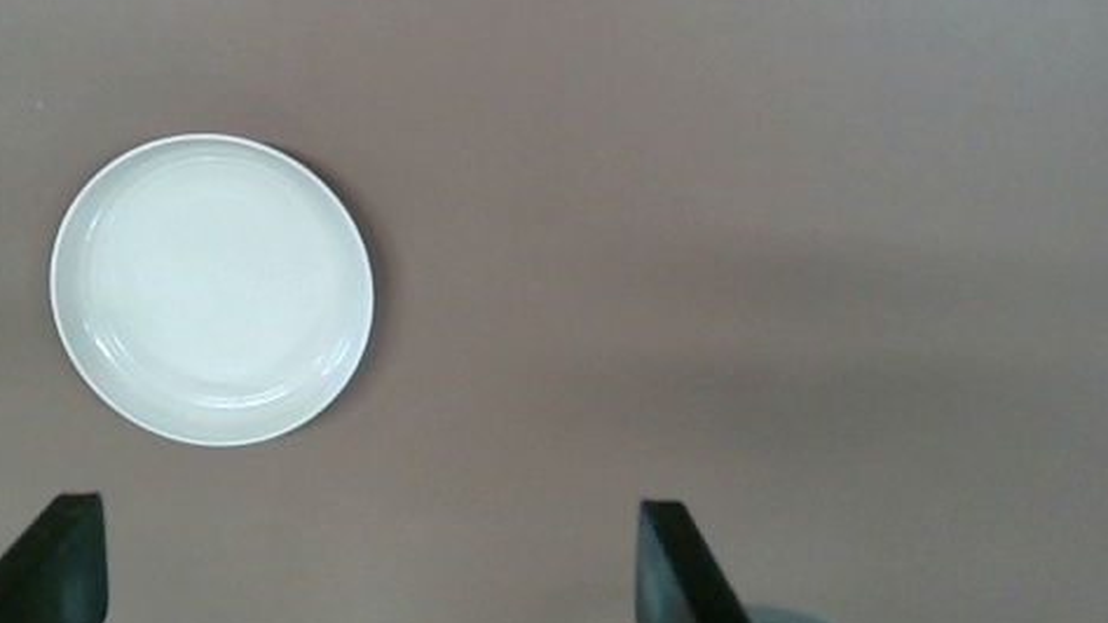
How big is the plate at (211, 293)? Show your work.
True span ≈ 19.8 cm
Opposite edges: (50, 289), (371, 289)
Span in the image = 371 − 50 = 321 px
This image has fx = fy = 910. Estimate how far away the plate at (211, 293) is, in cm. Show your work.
Depth = focal length × true span / span in the image = 910 × 19.8 / 321 = 56.1 cm
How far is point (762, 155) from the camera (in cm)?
55.7
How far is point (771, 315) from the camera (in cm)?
57.7
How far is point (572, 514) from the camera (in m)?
0.606
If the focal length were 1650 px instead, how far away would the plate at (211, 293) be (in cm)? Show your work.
Depth = focal length × true span / span in the image = 1650 × 19.8 / 321 = 101.8 cm
